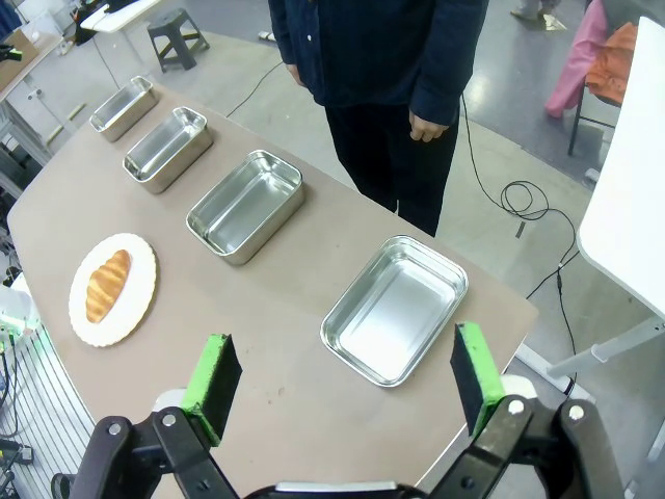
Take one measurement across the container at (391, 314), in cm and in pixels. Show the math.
Real size ≈ 18.4 cm
Edges: (352, 366), (437, 253)
Size in the image = sqrt((437 - 352)^2 + (366 - 253)^2) = 141 px
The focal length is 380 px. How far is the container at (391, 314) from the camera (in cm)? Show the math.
Depth = focal length * real size / size in the image = 380 * 18.4 / 141 = 49.6 cm
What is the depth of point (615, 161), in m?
0.55
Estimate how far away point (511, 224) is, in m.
1.46
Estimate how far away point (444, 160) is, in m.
0.96
